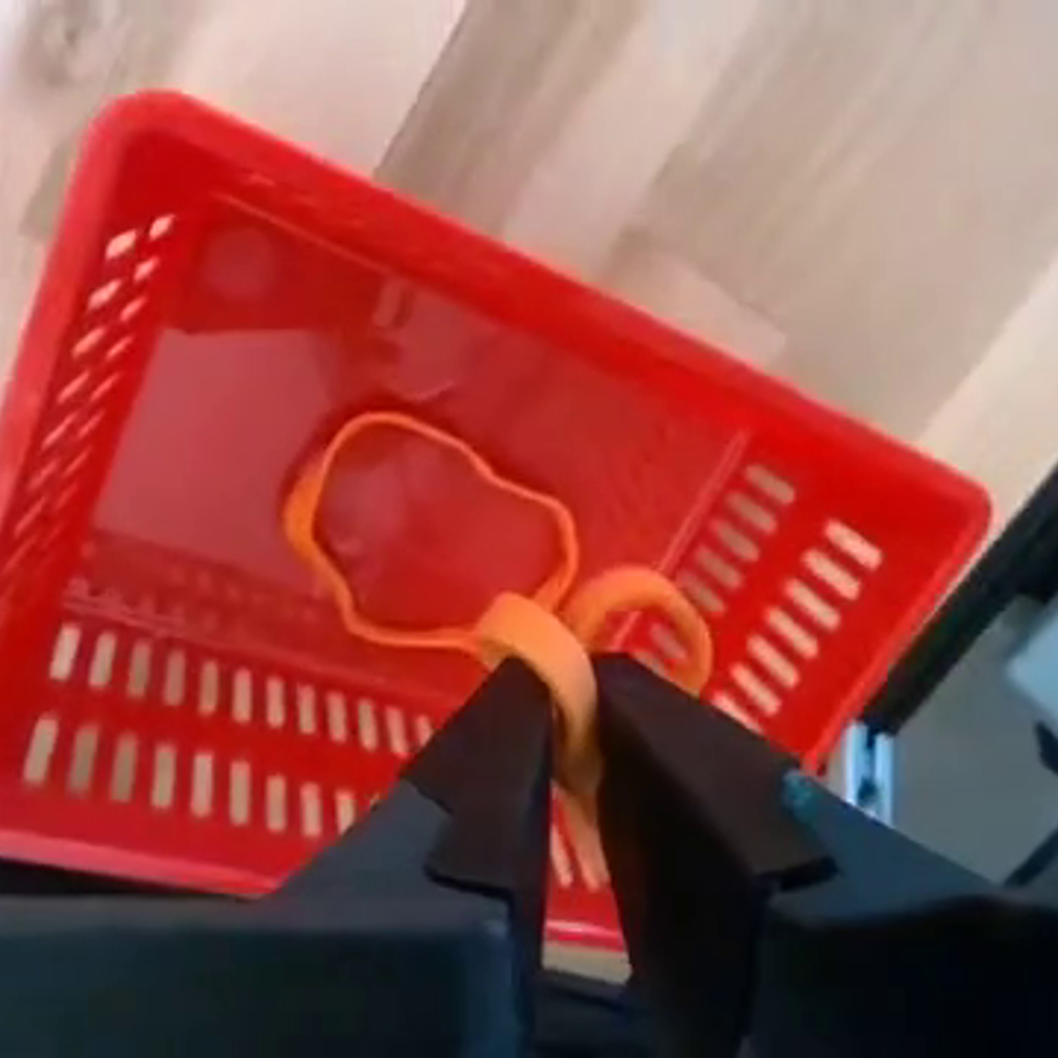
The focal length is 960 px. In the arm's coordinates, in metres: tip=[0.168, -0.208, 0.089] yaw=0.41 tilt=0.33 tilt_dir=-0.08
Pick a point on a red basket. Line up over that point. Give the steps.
Red basket: at (160, 733)
Where the gripper would land: (388, 415)
Gap right in the image ~ -0.051 m
Gap up in the image ~ -0.048 m
Image right, in the arm's axes = (cos(yaw), sin(yaw)) = (cos(0.41), sin(0.41)) = (0.917, 0.399)
Image up, in the arm's axes = (-sin(yaw), cos(yaw)) = (-0.399, 0.917)
Move = gap right * image right + gap up * image up = -0.051 * (0.917, 0.399) + (-0.048) * (-0.399, 0.917) = (-0.028, -0.064) m
Target = tip + move = (0.168, -0.208) + (-0.028, -0.064) = (0.140, -0.272) m
Distance to move = sqrt((-0.028)**2 + (-0.064)**2) = 0.070 m
Already lined up (within 0.02 m)? 0.070 >= 0.02, so no
